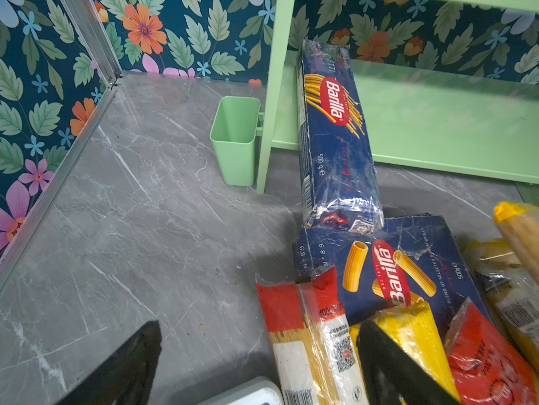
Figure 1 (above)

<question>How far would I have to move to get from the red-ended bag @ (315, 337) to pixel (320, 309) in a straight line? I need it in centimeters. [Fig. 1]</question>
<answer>about 2.3 cm</answer>
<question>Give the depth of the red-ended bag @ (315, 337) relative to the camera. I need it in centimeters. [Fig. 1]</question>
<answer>about 21.0 cm</answer>
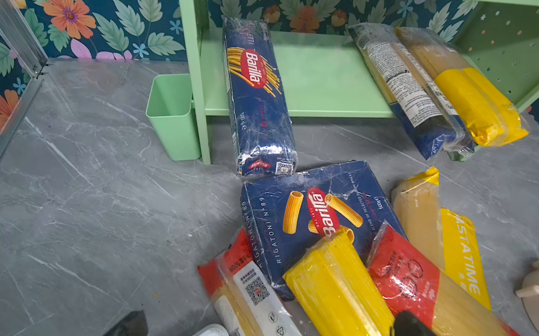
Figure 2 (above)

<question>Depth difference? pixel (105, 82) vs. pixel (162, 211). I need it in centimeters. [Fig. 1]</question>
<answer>about 18.8 cm</answer>
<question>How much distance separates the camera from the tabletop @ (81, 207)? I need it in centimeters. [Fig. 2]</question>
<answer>about 37.5 cm</answer>
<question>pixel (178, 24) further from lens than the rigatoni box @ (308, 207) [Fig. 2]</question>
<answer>yes</answer>
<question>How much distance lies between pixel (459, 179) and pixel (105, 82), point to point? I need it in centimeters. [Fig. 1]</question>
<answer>about 80.4 cm</answer>
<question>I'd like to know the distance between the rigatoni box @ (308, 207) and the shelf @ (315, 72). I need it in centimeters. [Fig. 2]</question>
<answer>about 20.5 cm</answer>
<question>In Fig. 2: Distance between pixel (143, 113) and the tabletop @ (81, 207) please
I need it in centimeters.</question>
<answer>about 20.0 cm</answer>
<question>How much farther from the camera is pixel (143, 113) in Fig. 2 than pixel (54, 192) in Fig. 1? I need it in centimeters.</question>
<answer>14.3 cm</answer>
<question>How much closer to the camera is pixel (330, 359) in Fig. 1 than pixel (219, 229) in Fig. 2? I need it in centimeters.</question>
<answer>17.2 cm</answer>
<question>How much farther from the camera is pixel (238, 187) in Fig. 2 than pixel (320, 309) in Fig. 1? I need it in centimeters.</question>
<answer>20.5 cm</answer>
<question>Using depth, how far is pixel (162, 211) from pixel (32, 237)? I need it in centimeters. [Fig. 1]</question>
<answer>about 18.3 cm</answer>
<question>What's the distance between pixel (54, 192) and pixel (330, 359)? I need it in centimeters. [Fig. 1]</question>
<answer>about 45.5 cm</answer>
